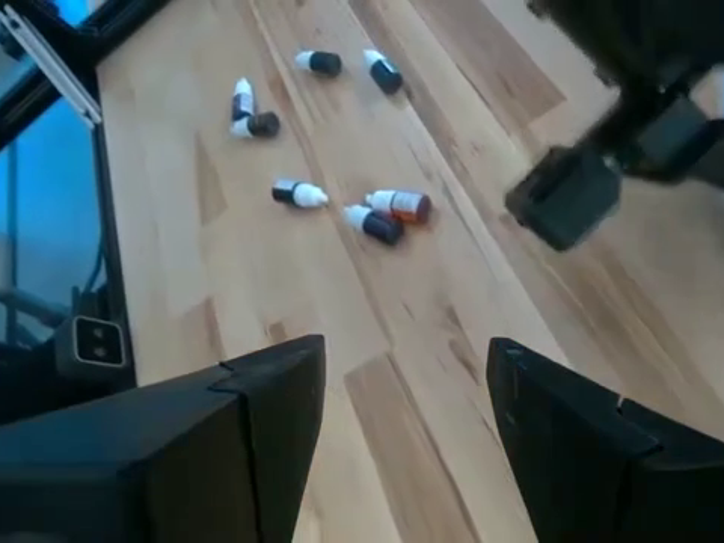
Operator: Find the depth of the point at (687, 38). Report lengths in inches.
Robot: 6.3 inches.
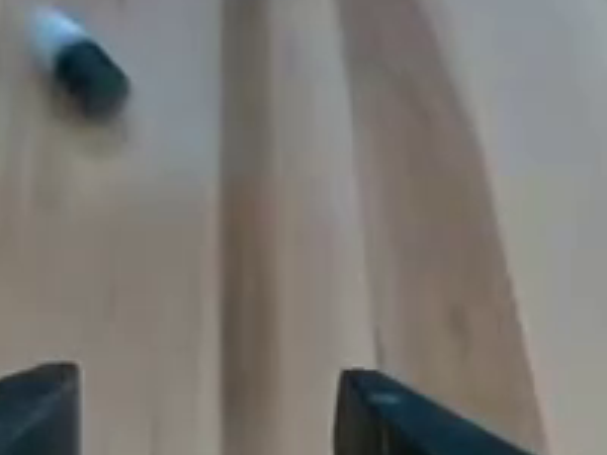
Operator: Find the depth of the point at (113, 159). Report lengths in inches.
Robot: 12.0 inches.
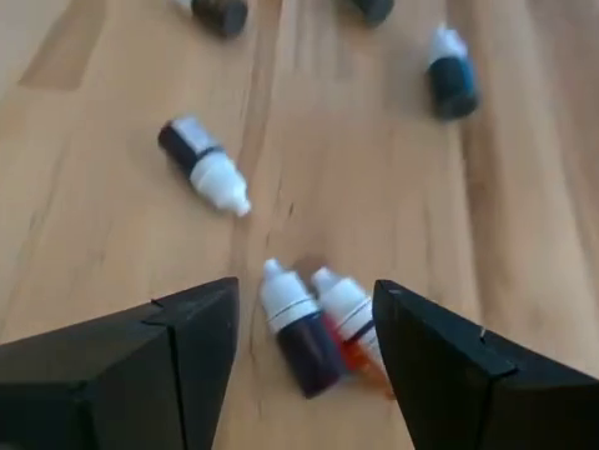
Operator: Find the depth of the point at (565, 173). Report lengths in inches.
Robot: 7.1 inches.
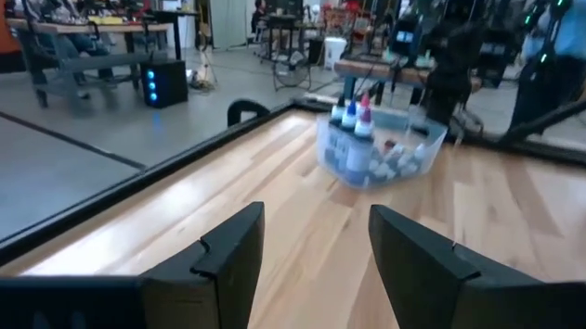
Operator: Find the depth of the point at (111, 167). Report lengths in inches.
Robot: 79.2 inches.
